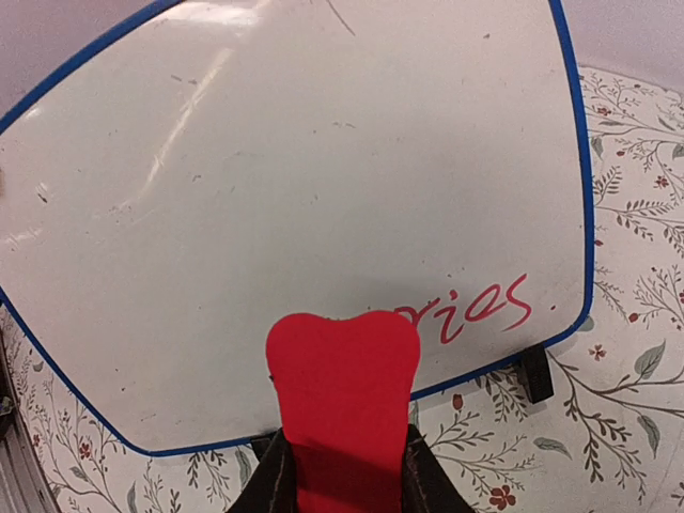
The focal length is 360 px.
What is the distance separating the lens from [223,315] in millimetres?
150

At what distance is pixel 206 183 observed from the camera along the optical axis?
0.412 ft

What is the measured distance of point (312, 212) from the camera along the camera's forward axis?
134 mm

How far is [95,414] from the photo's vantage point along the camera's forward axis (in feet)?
0.57

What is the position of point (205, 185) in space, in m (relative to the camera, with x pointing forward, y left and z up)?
(0.126, 0.051, 0.026)

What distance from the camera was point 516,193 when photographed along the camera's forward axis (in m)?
0.14

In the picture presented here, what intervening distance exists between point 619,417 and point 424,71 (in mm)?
207

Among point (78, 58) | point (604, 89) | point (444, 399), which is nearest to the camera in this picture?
point (78, 58)

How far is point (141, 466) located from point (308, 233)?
0.748 feet

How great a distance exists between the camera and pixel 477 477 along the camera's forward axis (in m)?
0.16

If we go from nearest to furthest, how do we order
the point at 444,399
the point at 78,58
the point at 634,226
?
the point at 78,58 → the point at 444,399 → the point at 634,226

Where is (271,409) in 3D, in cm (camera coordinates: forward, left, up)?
(17.6, 3.8, -8.1)

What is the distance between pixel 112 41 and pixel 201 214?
7.6 cm

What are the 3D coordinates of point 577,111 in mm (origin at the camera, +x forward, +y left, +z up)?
(122, -97, 59)

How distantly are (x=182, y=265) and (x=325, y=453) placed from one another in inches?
3.77

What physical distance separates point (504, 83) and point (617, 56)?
0.40 metres

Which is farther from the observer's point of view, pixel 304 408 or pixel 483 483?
pixel 483 483

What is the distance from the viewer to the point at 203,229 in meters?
0.13

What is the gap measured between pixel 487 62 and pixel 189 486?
0.944ft

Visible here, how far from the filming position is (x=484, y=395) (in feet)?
0.62

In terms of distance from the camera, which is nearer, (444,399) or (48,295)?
(48,295)

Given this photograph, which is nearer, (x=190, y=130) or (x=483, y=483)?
(x=190, y=130)

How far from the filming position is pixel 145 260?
0.444ft
